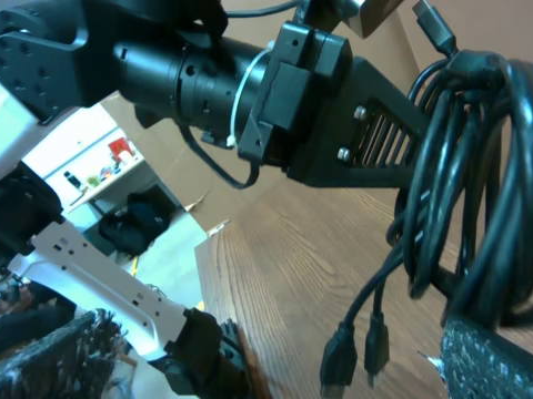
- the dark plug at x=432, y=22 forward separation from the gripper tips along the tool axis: 0.145 m
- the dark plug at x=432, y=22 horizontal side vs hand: Right
